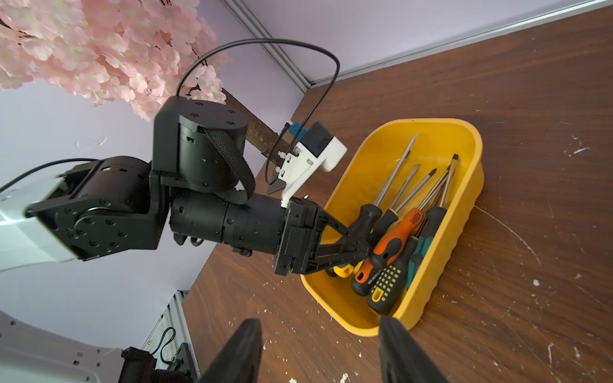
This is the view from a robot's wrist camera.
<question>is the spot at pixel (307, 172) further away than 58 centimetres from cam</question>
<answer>No.</answer>
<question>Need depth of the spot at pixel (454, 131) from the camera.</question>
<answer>Around 29 centimetres.</answer>
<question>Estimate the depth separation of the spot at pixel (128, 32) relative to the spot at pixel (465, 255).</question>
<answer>Around 6 centimetres.</answer>
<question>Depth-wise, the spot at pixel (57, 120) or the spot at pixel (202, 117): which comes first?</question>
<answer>The spot at pixel (202, 117).</answer>
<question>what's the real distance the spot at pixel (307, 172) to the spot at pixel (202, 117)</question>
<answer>Around 11 centimetres.</answer>
